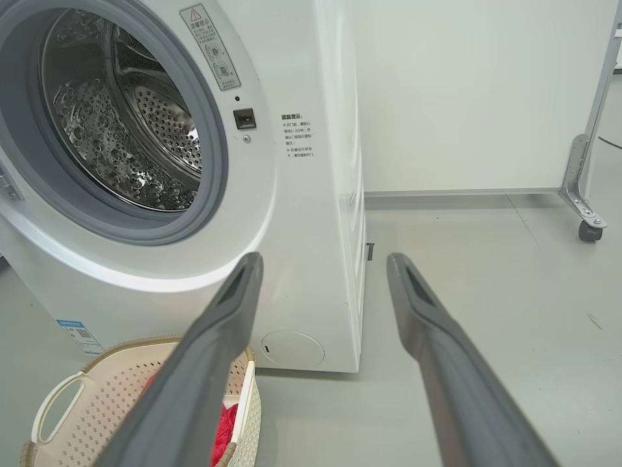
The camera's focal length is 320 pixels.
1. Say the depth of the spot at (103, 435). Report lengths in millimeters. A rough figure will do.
469mm
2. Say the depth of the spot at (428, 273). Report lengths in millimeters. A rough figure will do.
795mm
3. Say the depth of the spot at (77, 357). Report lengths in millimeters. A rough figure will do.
700mm
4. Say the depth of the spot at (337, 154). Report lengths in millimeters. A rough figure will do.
358mm
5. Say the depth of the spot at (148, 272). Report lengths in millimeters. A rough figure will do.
505mm
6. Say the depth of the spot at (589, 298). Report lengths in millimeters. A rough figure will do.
649mm
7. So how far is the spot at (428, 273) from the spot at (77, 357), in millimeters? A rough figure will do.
854mm
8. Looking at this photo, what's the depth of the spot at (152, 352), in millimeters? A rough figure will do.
521mm
